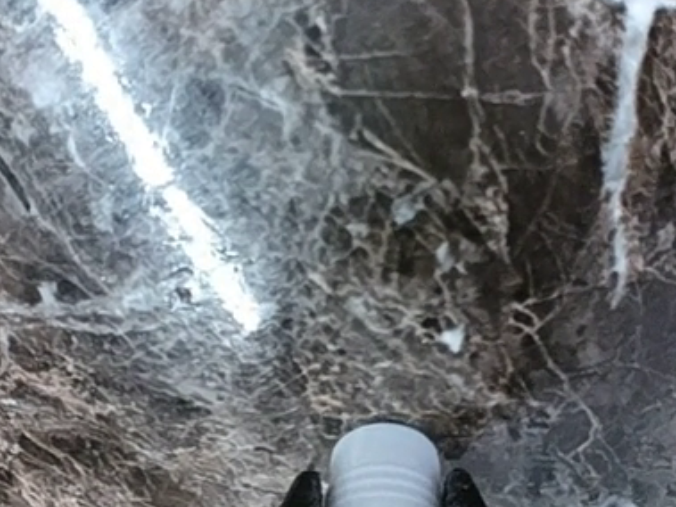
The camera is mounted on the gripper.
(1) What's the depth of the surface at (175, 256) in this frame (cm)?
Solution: approximately 9.7 centimetres
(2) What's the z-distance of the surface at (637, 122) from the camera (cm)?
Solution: approximately 7.7 centimetres
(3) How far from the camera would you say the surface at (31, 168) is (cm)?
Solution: approximately 9.6 centimetres
